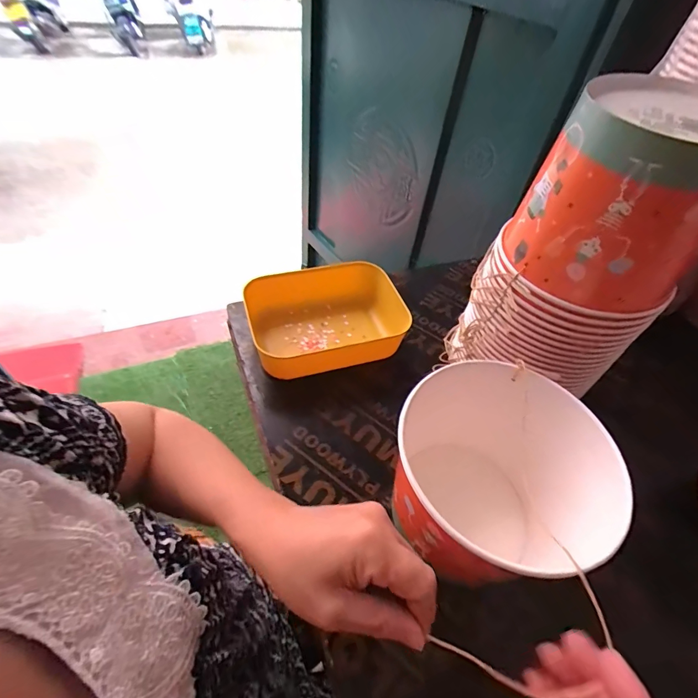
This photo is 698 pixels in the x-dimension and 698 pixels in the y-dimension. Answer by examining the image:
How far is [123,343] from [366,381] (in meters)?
1.43

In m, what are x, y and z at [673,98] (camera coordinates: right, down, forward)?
(0.247, -0.190, 0.301)

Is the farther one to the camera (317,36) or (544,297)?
(317,36)

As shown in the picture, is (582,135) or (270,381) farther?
(270,381)

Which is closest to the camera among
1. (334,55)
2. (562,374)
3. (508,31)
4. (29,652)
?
(29,652)

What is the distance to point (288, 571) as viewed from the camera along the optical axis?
0.23m

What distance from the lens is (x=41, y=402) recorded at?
26.2 cm

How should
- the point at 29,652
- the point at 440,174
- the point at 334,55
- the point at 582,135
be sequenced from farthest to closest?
the point at 334,55 > the point at 440,174 > the point at 582,135 > the point at 29,652

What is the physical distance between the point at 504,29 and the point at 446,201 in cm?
26.7

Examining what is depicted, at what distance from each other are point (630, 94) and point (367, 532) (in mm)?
371

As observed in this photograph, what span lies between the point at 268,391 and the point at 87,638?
0.29 m

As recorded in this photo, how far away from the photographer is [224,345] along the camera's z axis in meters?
1.51

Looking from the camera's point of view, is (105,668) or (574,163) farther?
(574,163)

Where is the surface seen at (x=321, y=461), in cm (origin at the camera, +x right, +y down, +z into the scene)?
(-2.9, 11.9, 41.5)

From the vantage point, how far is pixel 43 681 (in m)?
0.17

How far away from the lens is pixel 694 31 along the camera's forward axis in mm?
391

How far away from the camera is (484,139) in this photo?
684mm

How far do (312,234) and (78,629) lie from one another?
124.3cm

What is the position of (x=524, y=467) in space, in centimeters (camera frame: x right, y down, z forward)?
(16.7, 11.4, 37.7)

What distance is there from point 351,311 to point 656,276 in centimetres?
34.4

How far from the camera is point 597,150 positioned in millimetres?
286

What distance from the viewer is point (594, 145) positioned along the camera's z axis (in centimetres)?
28.8

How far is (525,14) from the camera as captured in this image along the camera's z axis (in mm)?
553
